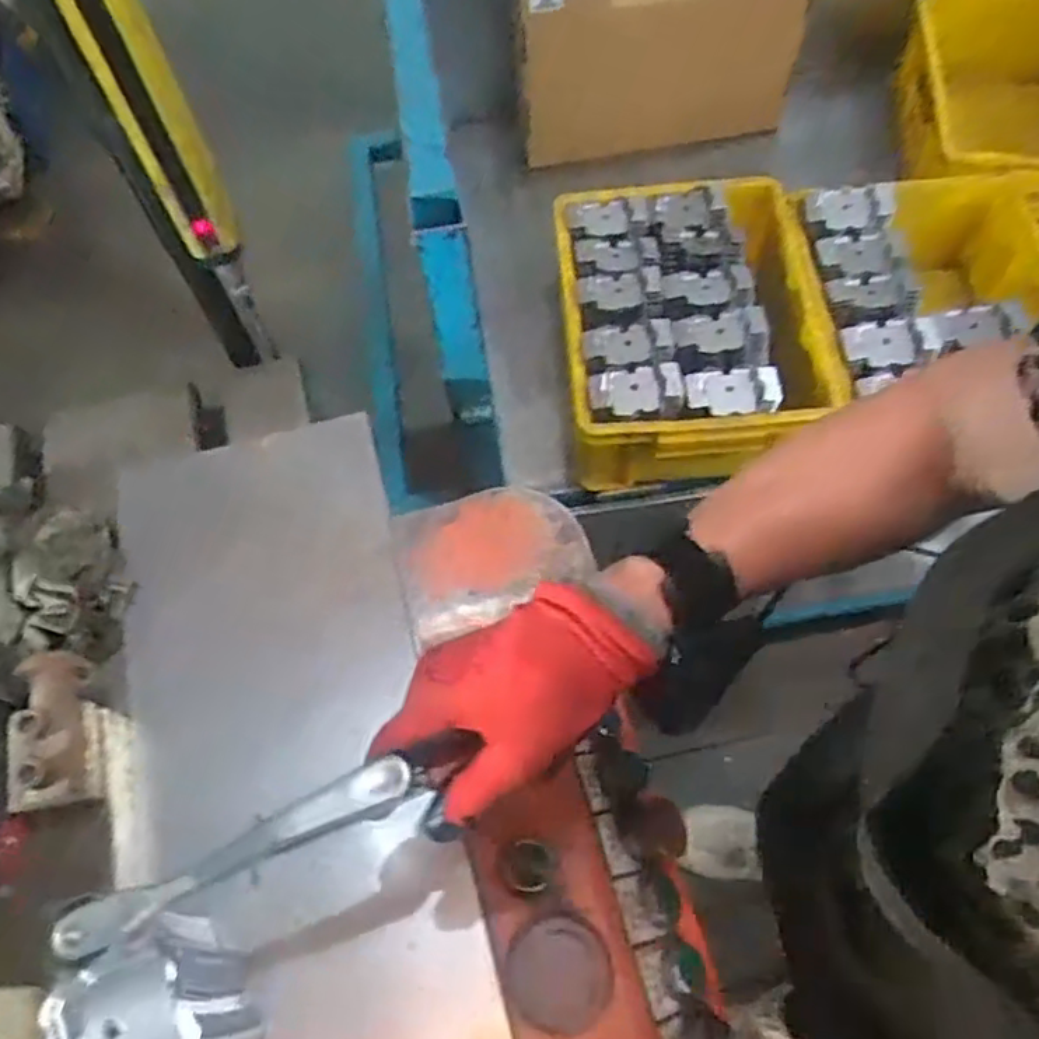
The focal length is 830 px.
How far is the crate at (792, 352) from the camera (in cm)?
93.7
